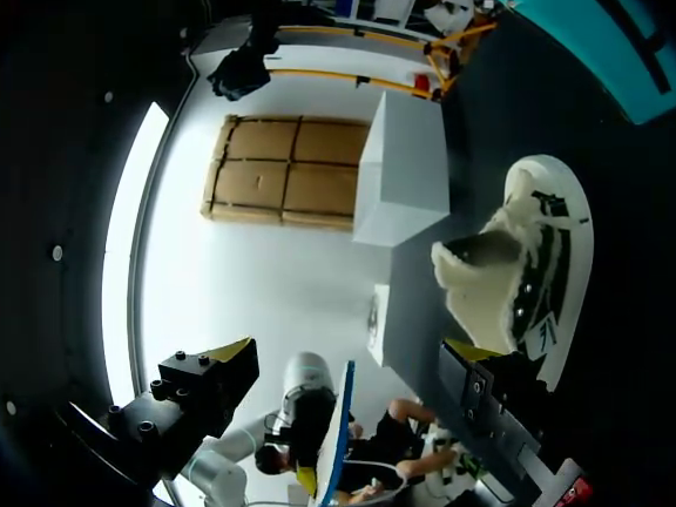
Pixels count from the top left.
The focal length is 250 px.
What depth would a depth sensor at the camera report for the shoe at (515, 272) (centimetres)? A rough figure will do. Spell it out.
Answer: fourteen centimetres
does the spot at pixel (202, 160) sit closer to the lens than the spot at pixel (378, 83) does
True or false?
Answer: false
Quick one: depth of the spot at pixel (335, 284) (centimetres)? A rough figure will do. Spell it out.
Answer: one hundred sixty centimetres
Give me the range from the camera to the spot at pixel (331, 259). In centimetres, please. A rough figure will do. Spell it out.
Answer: one hundred sixty-one centimetres
